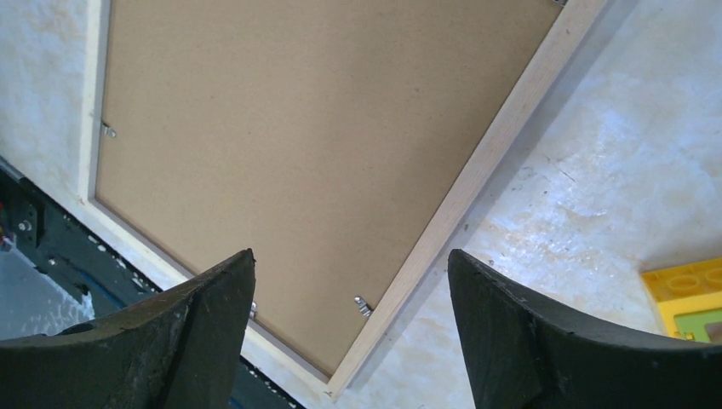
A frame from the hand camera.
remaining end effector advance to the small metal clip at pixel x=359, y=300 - 2.0 in
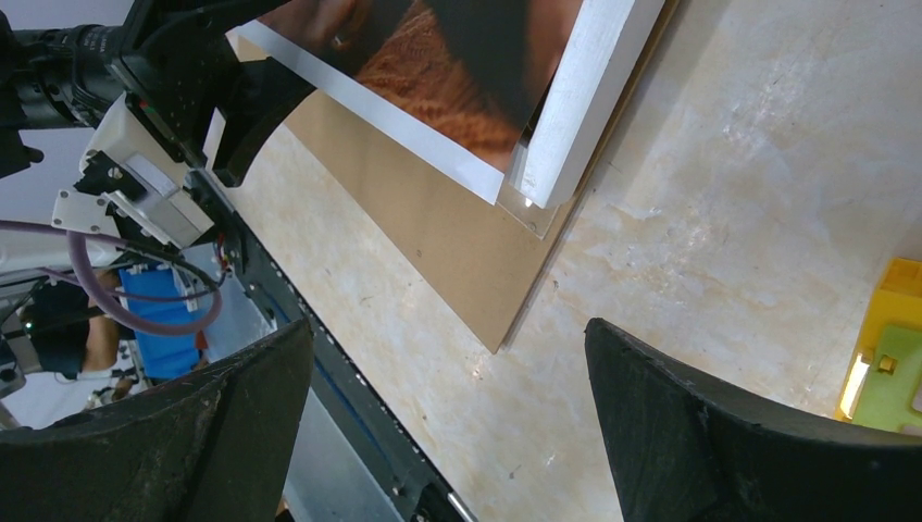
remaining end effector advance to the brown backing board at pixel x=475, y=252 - 4.5 in
